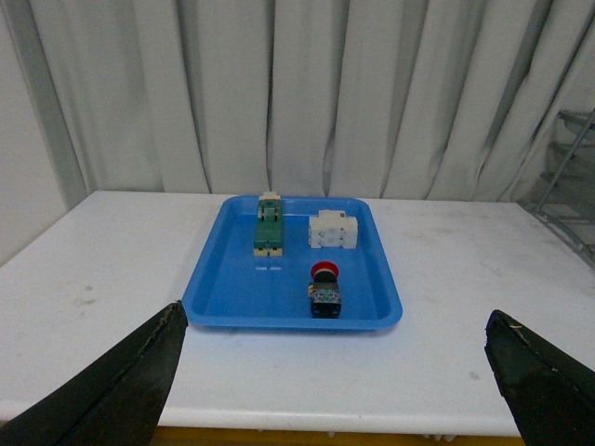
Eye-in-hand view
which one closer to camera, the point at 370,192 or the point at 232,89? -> the point at 232,89
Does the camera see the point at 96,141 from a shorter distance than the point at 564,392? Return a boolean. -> false
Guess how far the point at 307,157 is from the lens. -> 69.7 cm
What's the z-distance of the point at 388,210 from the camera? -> 72.1 cm
